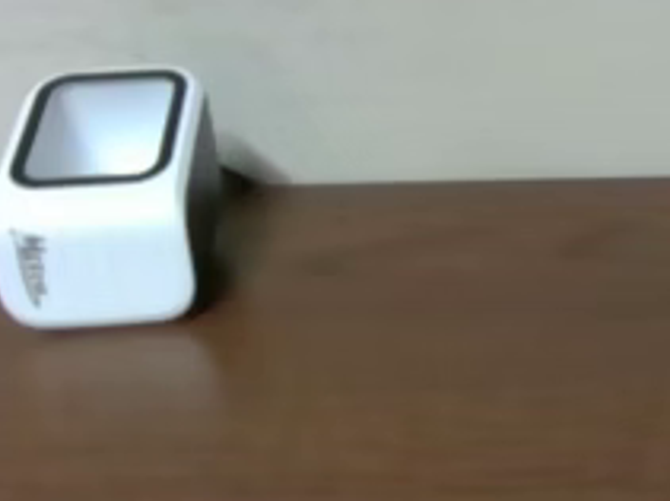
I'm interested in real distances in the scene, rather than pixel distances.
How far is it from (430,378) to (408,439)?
4.3 cm

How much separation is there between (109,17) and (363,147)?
151 mm

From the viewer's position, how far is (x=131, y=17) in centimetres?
61.6

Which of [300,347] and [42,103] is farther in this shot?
[42,103]

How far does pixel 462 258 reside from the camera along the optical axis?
0.531 meters

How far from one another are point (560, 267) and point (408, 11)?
6.71 inches

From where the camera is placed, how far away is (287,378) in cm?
45.4

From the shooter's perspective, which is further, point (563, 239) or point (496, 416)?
point (563, 239)

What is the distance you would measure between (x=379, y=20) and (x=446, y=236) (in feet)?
0.414

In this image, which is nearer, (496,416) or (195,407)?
(496,416)

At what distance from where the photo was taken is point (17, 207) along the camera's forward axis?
0.494 meters

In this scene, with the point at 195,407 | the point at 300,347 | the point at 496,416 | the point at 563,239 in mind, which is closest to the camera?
the point at 496,416

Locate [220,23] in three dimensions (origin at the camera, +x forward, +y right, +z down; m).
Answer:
(0.607, -0.057, -0.123)

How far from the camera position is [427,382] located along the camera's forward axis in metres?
0.436

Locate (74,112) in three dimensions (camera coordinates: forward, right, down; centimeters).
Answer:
(54.0, -11.8, -6.4)

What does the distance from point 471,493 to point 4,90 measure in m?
0.405

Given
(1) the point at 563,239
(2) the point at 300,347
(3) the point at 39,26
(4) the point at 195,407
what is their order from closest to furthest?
(4) the point at 195,407 → (2) the point at 300,347 → (1) the point at 563,239 → (3) the point at 39,26

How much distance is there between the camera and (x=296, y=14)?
0.595 metres

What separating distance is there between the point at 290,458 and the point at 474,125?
269 mm

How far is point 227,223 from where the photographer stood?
1.984ft

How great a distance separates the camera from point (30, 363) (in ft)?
1.623

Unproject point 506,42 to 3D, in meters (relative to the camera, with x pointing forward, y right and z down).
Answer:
(0.576, 0.096, -0.115)

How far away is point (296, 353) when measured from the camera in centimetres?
46.9
